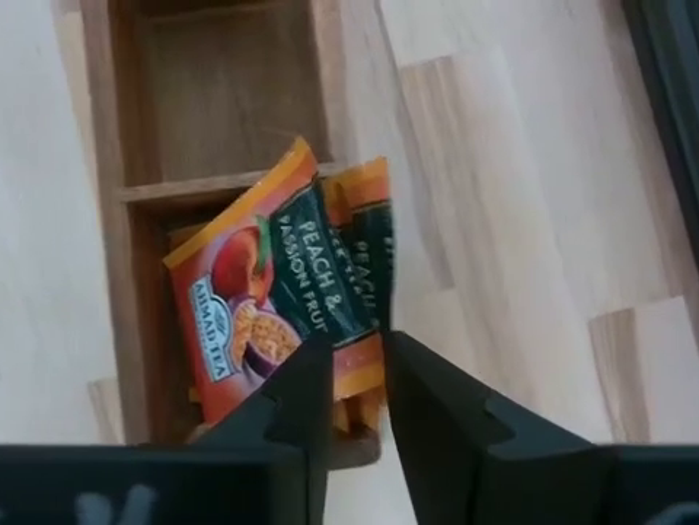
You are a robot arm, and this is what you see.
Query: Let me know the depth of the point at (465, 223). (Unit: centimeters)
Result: 19.4
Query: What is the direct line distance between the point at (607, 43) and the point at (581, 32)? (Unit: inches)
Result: 0.5
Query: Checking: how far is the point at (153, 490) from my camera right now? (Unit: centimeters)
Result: 3.5
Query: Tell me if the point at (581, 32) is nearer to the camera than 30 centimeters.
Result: Yes
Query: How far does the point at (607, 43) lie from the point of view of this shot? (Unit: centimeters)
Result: 20.1
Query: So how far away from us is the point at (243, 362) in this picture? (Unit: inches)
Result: 5.3
